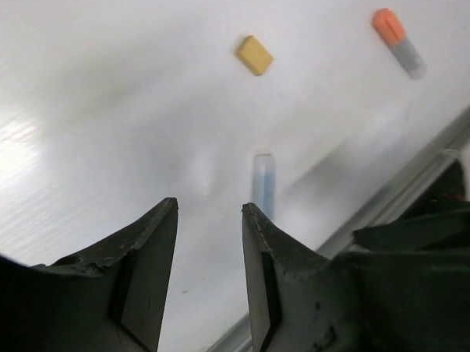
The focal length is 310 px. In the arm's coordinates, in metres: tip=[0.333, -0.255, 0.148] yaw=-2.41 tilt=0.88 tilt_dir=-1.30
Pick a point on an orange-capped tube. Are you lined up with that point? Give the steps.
Orange-capped tube: pixel (387, 25)
Where the gripper would land if it went straight down: (141, 174)
Error right in the image ≈ 0.296 m
Error up in the image ≈ 0.170 m
Image right, in the arm's axes = (cos(yaw), sin(yaw)) = (cos(-2.41), sin(-2.41)) = (-0.744, -0.668)
Image up, in the arm's axes = (-sin(yaw), cos(yaw)) = (0.668, -0.744)
Move = error right × image right + error up × image up = 0.296 × (-0.744, -0.668) + 0.170 × (0.668, -0.744) = (-0.107, -0.324) m
Target = tip + move = (0.333, -0.255) + (-0.107, -0.324) = (0.226, -0.579) m
Length of the move = √((-0.107)² + (-0.324)²) = 0.341 m
Lined up (within 0.02 m)? 0.341 ≥ 0.02, so no
